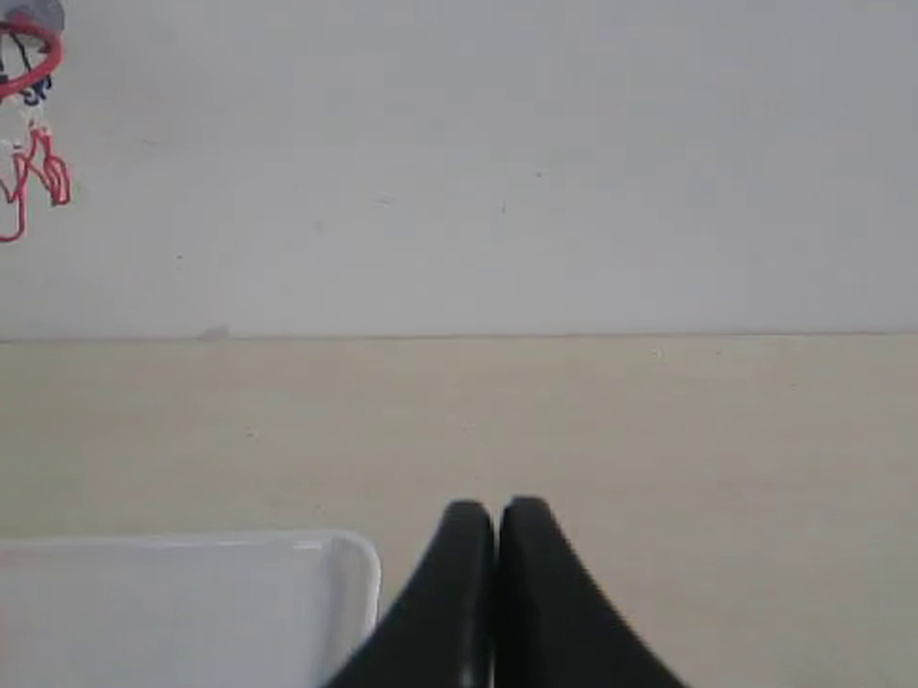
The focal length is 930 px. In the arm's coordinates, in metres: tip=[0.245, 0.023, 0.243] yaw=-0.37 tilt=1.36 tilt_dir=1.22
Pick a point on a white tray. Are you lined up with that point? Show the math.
White tray: pixel (114, 668)
Spot straight below the gripper: below the image
Offset right in the image ≈ -0.187 m
Offset up in the image ≈ 0.190 m
Image right, in the arm's axes = (cos(yaw), sin(yaw)) = (cos(-0.37), sin(-0.37)) = (0.932, -0.362)
Image up, in the arm's axes = (-sin(yaw), cos(yaw)) = (0.362, 0.932)
Move = offset right · image right + offset up · image up = -0.187 · (0.932, -0.362) + 0.190 · (0.362, 0.932) = (-0.106, 0.245) m
Target = tip + move = (0.245, 0.023) + (-0.106, 0.245) = (0.139, 0.268) m
Length of the move = √((-0.106)² + 0.245²) = 0.267 m
Lined up (within 0.02 m)? 0.267 ≥ 0.02, so no
